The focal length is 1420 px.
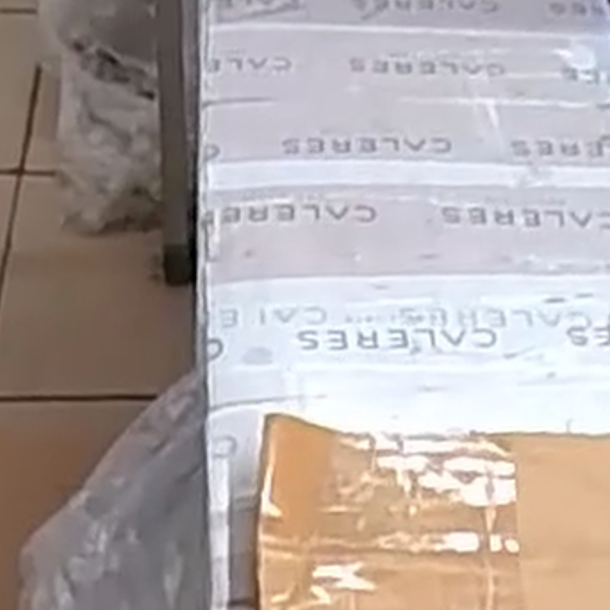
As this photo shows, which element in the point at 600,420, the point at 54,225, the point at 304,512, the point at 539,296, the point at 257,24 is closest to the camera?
the point at 304,512

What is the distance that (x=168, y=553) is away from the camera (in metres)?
0.66

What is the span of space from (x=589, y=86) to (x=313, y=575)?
0.31 meters

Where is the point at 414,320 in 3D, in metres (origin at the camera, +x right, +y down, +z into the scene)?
(0.039, 0.005, 0.504)

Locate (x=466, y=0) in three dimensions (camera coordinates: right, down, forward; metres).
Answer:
(0.078, -0.146, 0.674)

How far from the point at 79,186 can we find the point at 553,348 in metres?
1.47

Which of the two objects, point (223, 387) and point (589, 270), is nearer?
point (223, 387)

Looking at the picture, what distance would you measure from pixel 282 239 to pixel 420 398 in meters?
0.10

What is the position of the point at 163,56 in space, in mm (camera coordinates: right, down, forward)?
(-184, -323, 1837)

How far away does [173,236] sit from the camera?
1.83 m

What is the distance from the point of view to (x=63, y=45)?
6.457 feet

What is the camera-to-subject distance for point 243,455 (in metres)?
0.46

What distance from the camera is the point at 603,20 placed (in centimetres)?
66.8

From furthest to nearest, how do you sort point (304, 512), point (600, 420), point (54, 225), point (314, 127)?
point (54, 225)
point (314, 127)
point (600, 420)
point (304, 512)

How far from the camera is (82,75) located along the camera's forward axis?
1985 millimetres

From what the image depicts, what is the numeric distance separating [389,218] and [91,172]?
1.41 m

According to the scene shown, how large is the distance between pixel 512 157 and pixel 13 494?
61.3cm

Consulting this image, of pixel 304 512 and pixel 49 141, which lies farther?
pixel 49 141

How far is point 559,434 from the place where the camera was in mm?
461

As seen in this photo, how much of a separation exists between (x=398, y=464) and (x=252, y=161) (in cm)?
18.0

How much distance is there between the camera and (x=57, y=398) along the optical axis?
67.11 inches

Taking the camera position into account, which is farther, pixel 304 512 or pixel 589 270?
pixel 589 270

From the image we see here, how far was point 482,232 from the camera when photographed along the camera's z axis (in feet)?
1.79
